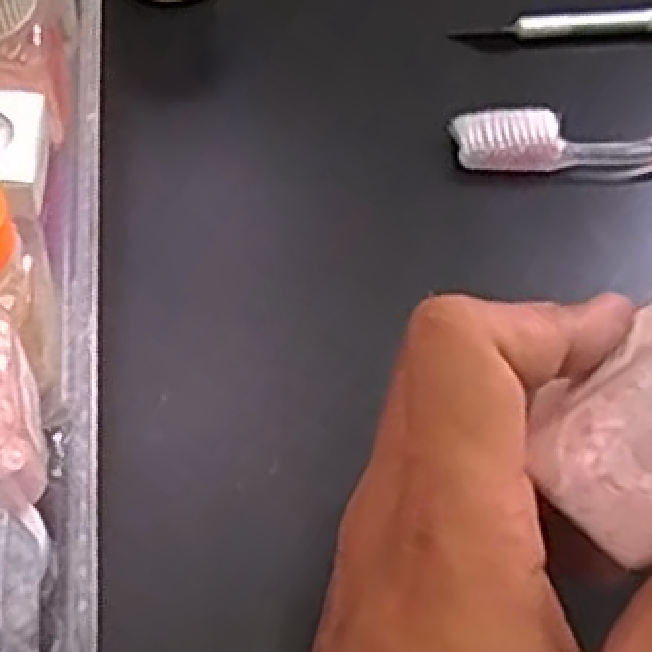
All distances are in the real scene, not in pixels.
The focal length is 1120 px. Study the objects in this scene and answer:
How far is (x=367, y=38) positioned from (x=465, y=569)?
1.577 ft

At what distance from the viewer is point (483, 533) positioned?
22.7cm

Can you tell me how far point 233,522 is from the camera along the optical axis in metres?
0.652

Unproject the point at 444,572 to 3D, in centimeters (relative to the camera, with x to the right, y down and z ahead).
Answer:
(2.3, 4.9, 22.6)

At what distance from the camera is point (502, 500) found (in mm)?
229

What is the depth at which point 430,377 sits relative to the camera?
0.235 m

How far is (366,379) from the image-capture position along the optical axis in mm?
690

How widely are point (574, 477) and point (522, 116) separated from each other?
0.176 metres

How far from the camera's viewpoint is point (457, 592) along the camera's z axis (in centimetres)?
22.5

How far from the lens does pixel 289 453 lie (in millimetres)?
671

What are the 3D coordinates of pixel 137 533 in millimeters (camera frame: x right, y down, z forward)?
(-107, 118, 627)

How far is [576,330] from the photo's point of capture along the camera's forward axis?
0.809 feet

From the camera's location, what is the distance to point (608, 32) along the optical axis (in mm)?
430

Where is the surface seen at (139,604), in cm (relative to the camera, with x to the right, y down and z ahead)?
(-10.3, 15.4, 61.3)
